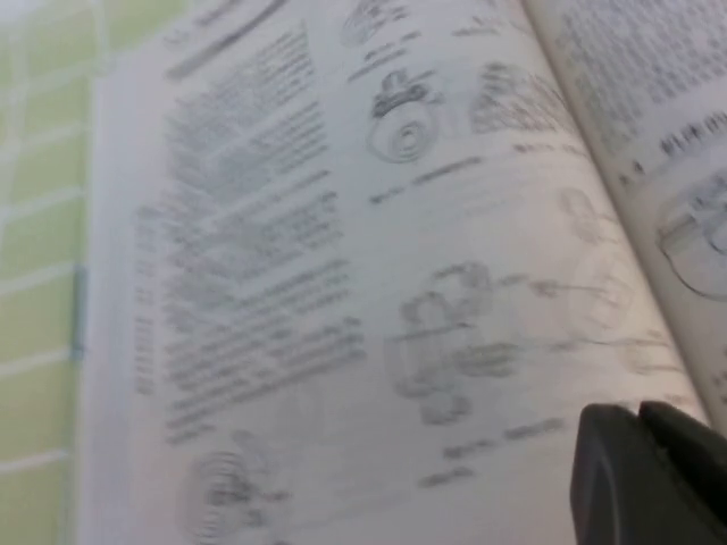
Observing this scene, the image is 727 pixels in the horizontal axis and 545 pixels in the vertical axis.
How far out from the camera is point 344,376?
22.8 cm

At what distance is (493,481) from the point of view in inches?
7.64

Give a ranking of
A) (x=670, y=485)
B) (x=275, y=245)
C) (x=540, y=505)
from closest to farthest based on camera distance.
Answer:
(x=670, y=485) < (x=540, y=505) < (x=275, y=245)

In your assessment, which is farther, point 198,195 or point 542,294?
point 198,195

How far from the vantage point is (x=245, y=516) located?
223 millimetres

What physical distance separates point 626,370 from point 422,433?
2.44 inches

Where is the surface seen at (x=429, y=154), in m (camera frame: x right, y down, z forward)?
(0.026, -0.047, 0.251)

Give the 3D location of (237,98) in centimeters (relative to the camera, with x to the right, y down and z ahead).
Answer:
(-5.6, -8.5, 31.8)

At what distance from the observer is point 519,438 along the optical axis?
19.6 cm

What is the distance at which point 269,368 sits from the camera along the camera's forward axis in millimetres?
243

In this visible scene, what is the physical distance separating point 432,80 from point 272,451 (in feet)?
0.50

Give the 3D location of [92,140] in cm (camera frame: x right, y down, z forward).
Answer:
(-13.7, -7.3, 35.5)

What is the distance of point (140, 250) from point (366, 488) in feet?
0.52

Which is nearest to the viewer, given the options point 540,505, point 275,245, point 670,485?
point 670,485

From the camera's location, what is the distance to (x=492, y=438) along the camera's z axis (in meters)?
0.20

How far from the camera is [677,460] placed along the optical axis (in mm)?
91

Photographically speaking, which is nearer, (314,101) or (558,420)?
(558,420)

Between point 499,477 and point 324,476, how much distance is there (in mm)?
56

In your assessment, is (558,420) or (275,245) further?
(275,245)

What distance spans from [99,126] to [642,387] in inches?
11.48

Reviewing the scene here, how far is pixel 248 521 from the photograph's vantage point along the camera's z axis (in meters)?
0.22

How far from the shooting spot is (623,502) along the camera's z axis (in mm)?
81

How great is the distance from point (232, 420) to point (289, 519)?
42 mm
